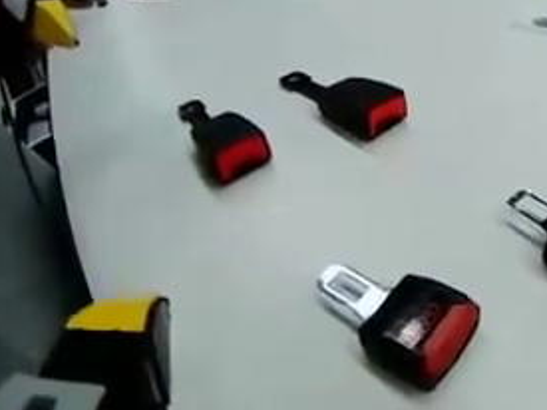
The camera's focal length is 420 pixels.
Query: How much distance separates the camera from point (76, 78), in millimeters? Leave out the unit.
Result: 601
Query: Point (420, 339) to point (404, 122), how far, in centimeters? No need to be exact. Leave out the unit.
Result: 22
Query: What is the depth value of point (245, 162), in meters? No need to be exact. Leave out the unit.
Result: 0.33
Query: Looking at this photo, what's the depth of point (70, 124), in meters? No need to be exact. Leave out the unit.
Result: 0.48
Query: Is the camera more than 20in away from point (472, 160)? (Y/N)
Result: N.
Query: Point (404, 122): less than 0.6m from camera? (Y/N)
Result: Y.
